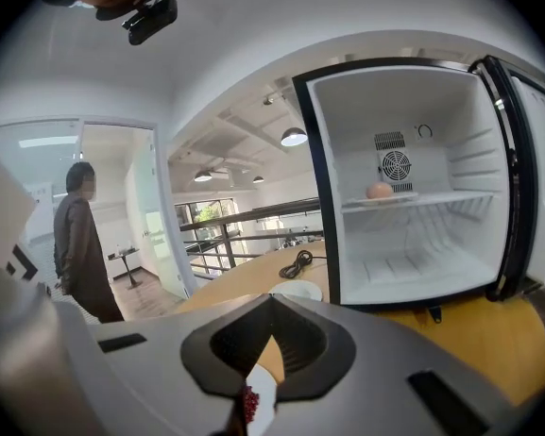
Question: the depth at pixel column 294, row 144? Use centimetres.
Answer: 261.4 centimetres

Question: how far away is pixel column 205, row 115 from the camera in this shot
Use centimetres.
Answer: 126.7 centimetres

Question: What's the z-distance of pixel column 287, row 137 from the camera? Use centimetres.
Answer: 235.1 centimetres

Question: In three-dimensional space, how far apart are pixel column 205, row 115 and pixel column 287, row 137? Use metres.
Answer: 1.495 metres

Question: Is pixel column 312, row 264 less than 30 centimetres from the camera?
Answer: no

